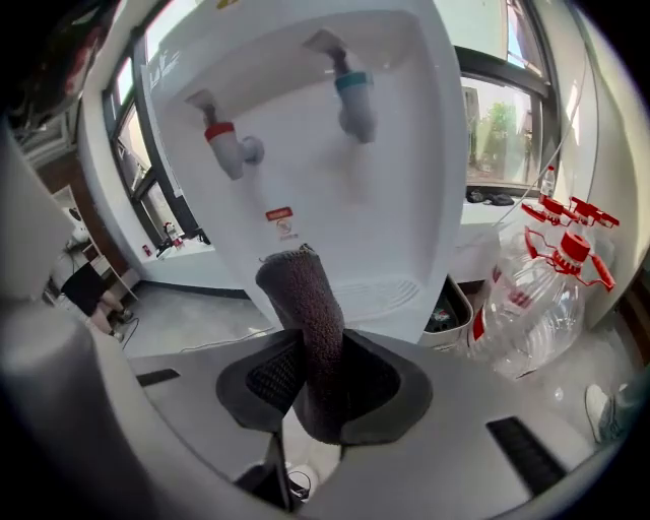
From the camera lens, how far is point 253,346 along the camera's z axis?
0.230 feet

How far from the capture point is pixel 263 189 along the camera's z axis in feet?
0.524

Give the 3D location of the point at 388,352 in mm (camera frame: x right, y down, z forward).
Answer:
(31, 49, 67)

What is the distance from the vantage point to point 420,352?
0.063 m

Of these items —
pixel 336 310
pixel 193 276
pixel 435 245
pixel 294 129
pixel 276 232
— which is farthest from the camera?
pixel 193 276

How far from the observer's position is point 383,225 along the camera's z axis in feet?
0.554

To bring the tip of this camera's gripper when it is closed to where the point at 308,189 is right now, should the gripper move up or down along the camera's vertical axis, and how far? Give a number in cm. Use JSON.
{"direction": "up", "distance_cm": 12.5}

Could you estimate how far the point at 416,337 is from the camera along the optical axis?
0.922ft

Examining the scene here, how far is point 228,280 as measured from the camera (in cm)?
86.0

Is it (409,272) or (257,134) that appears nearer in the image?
(257,134)

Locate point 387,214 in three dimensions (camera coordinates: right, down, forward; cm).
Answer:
(6.8, -4.6, 16.0)

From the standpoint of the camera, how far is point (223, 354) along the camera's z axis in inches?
2.29

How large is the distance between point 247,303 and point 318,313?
1018 mm

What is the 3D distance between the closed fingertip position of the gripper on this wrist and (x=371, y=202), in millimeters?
134

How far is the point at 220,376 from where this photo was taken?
44 millimetres

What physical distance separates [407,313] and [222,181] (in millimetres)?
329

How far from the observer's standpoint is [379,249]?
18.7 centimetres

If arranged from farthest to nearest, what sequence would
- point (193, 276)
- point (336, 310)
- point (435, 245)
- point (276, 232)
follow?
point (193, 276)
point (276, 232)
point (435, 245)
point (336, 310)

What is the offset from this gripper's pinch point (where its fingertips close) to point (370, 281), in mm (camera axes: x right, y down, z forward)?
(73, -15, 117)

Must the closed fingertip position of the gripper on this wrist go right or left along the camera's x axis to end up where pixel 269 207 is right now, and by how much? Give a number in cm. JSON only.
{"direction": "left", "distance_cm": 6.0}

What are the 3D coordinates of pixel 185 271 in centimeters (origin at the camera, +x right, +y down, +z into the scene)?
(-108.0, 11.5, 94.0)

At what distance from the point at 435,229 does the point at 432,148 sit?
0.080 meters

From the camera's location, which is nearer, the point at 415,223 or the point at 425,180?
the point at 425,180

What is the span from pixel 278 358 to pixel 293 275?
49 millimetres

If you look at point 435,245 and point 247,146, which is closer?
point 247,146

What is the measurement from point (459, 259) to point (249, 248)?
689mm

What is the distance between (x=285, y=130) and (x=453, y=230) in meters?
0.197
